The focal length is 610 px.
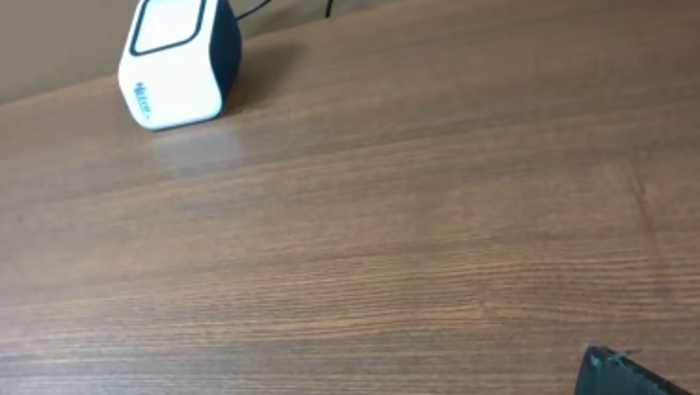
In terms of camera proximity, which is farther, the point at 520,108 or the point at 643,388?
the point at 520,108

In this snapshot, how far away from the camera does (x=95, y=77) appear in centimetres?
68.4

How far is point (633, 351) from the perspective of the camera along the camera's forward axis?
0.828 feet

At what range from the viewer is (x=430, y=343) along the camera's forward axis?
28.0 cm

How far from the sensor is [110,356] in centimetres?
32.6

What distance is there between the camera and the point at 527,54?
43.6cm

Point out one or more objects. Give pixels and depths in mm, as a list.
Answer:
- white scanner (183, 51): 476 mm

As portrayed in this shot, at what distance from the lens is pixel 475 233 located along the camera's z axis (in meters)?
0.32

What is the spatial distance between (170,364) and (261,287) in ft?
0.20

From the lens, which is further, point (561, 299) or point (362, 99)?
point (362, 99)

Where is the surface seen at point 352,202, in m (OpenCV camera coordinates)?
(0.001, 0.002, 0.368)

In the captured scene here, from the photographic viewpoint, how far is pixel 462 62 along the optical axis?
45.5 centimetres

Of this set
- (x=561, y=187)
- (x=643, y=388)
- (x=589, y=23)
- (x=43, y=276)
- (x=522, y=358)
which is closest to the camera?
(x=643, y=388)

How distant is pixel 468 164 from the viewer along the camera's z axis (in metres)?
0.36

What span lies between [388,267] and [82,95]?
18.41 inches

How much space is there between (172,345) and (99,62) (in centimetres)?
46.4

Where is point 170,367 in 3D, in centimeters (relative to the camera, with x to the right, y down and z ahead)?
(-9.3, 8.8, 30.9)

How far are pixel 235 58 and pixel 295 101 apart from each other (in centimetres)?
9.1
